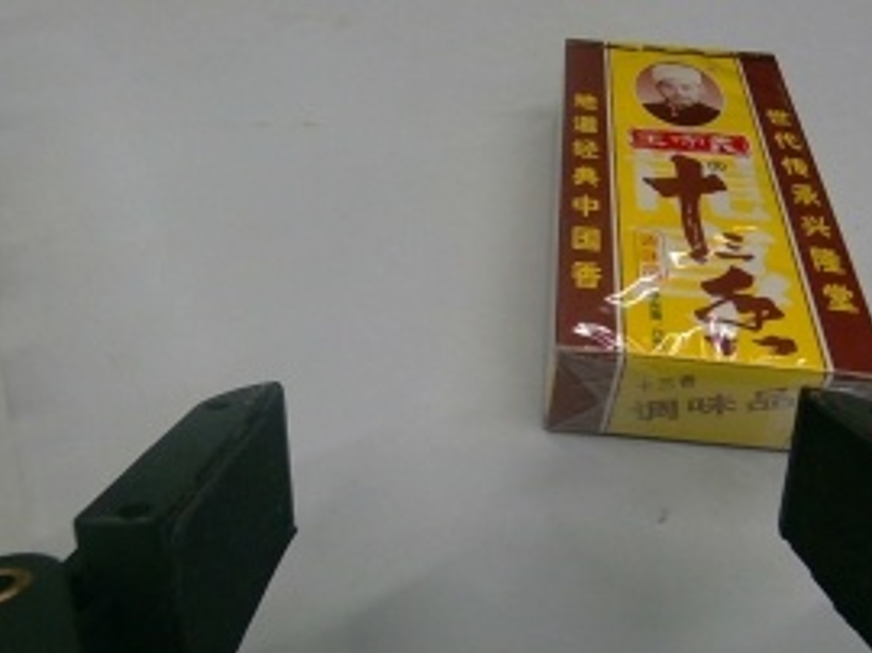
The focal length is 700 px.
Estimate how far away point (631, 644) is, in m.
0.11
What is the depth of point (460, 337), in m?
0.16
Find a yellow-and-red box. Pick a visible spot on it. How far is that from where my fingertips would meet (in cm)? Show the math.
Where the fingertips would meet: pixel (528, 434), depth: about 11.4 cm
Yellow-and-red box: pixel (712, 315), depth: about 12.8 cm
Forward = object depth - fingertip depth = 12.8 - 11.4 = 1.4 cm
Right of the fingertips: about 3.5 cm
Down from the fingertips: about -2.1 cm
Distance = sqrt(forward^2 + right^2 + down^2) = sqrt(1.4^2 + 3.5^2 + (-2.1)^2) = 4.3 cm
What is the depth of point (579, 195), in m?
0.15
